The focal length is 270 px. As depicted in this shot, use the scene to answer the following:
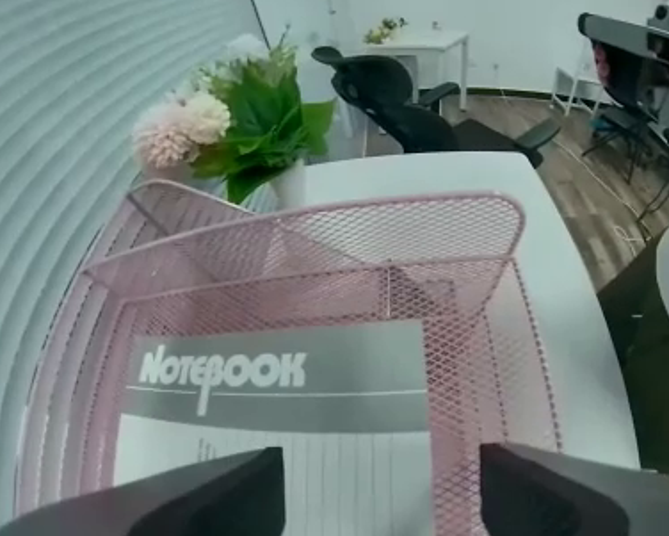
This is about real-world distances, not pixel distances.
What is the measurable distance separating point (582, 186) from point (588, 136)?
1.075m

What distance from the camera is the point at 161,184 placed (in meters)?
0.239

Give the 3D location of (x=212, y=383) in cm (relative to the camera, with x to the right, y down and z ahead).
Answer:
(-7.4, 6.5, 14.5)

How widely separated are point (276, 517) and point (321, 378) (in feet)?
0.235

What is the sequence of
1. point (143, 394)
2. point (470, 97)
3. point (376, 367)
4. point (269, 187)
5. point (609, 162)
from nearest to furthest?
point (376, 367), point (143, 394), point (269, 187), point (609, 162), point (470, 97)

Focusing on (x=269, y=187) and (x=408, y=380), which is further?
(x=269, y=187)

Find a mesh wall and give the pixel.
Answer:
(461,406)

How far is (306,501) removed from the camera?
97mm

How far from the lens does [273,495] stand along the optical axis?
65mm

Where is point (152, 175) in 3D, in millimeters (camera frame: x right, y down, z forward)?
(-177, -94, 246)

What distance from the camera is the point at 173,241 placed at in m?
0.160

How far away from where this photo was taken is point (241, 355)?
151mm

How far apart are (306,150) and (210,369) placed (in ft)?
0.894

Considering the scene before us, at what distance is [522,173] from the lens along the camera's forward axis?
55.3 centimetres

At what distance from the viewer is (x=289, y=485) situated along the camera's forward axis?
10.3 centimetres

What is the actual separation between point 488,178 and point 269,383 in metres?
0.634

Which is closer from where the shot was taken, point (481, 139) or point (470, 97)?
point (481, 139)

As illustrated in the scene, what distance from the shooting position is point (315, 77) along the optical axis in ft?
3.706
